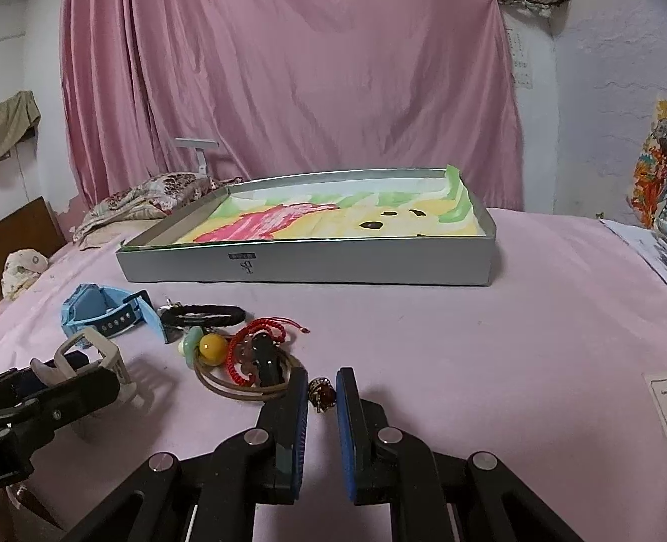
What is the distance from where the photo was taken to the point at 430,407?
4.92 inches

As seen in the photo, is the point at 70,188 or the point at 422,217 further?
the point at 70,188

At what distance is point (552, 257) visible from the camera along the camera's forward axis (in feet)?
0.729

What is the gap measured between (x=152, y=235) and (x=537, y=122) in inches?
54.85

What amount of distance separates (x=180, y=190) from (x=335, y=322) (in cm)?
108.0

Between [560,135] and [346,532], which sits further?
[560,135]

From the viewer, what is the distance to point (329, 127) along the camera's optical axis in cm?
120.8

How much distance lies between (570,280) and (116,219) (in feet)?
4.795

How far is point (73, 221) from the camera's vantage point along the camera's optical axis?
1.794 metres

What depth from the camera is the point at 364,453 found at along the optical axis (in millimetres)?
68

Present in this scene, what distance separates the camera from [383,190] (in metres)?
0.421

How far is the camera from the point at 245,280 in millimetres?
240

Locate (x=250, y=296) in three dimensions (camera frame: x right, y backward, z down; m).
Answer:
(-0.062, -0.226, 0.018)

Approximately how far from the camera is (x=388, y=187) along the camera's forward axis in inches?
16.46

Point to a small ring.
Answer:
(321, 394)

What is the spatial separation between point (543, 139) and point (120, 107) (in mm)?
2073

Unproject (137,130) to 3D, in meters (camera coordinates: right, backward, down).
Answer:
(-1.004, -1.249, -0.763)
